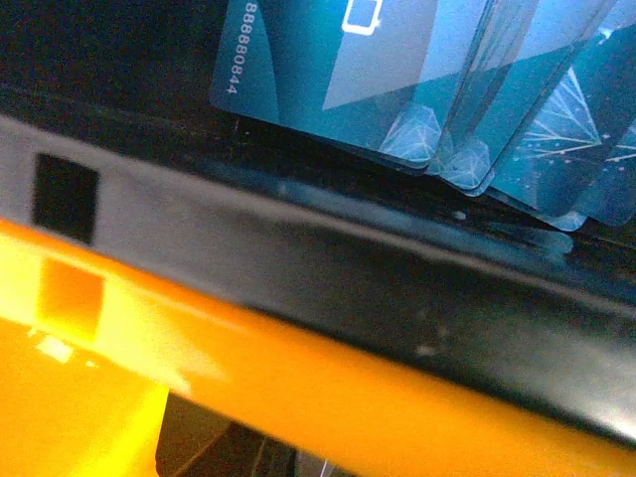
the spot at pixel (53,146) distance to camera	1.7 in.
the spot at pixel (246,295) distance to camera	1.6 in.
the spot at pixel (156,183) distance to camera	1.6 in.
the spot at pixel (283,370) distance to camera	1.5 in.
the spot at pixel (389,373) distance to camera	1.5 in.
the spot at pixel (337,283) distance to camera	1.5 in.
